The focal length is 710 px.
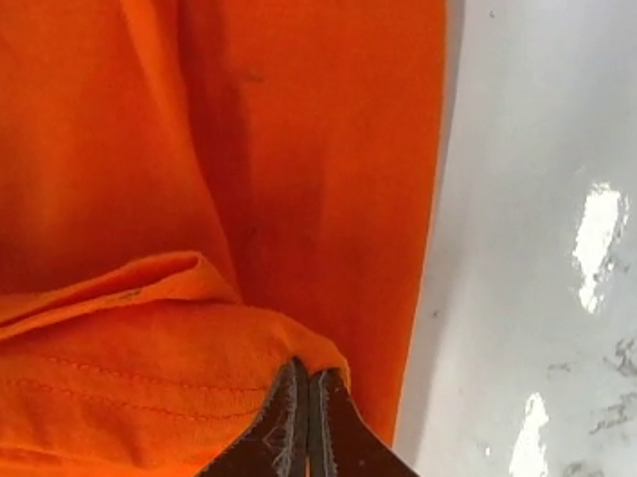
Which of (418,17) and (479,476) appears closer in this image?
(418,17)

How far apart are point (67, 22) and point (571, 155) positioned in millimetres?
140

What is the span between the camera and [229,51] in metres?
0.188

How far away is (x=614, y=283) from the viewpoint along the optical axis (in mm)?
188

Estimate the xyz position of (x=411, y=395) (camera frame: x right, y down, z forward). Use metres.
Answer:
(0.028, 0.048, 0.211)

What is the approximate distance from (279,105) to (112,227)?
6.2 centimetres

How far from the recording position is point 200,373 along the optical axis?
0.535 ft

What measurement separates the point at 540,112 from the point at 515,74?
0.46 inches

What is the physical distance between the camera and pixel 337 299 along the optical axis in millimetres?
199

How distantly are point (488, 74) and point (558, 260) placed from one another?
5.3cm

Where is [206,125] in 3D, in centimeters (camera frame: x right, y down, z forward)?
(-3.1, -3.1, 19.5)

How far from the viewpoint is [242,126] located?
19.3cm

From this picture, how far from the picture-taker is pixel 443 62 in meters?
0.178

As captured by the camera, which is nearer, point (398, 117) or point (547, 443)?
point (398, 117)

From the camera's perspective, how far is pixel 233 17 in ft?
0.610

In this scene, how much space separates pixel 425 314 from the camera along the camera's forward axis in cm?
20.3

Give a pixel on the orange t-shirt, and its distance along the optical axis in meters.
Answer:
(108, 89), 0.198 meters
